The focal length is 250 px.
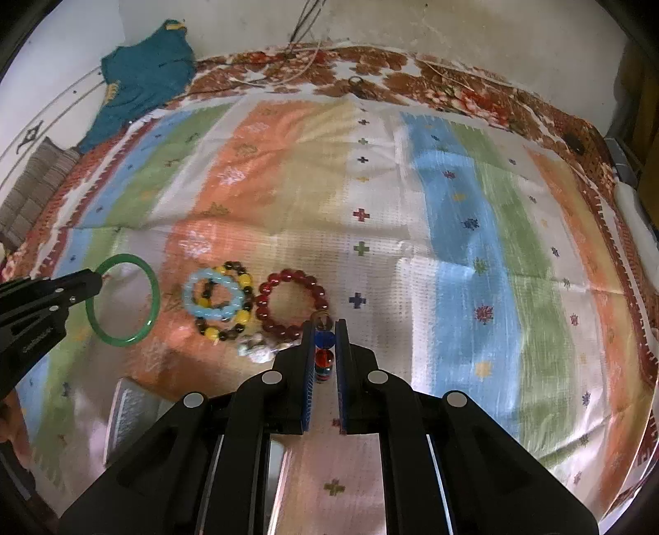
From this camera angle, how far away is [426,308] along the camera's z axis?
0.24 meters

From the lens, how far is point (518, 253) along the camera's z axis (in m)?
0.28

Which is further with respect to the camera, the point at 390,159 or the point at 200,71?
the point at 200,71

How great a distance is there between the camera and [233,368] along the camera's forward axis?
0.686 ft

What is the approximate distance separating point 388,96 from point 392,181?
1.150 ft

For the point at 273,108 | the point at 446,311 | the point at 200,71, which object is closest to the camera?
the point at 446,311

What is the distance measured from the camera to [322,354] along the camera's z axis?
0.11 metres

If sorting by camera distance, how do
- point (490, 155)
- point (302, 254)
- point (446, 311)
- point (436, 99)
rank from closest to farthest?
point (446, 311) < point (302, 254) < point (490, 155) < point (436, 99)

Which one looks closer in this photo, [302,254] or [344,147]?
[302,254]

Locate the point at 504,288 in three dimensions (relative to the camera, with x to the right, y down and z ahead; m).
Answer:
(0.205, 0.023, 0.244)

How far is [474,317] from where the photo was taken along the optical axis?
9.05 inches

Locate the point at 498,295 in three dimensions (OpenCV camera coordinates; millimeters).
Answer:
(191, 29, 240)

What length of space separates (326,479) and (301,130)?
48.1 centimetres

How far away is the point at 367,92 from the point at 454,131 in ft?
0.77

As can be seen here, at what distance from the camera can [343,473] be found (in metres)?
0.15

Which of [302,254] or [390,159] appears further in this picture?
[390,159]

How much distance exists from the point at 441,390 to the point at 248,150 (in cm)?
42.0

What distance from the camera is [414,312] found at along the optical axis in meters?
0.23

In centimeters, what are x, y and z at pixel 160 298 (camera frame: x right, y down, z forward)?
(-18.7, 3.3, 23.7)

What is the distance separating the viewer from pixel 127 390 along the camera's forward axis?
0.14 meters

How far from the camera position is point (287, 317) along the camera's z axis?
0.775 ft

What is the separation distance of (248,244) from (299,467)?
0.758 feet

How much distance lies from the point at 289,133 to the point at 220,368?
0.38 metres
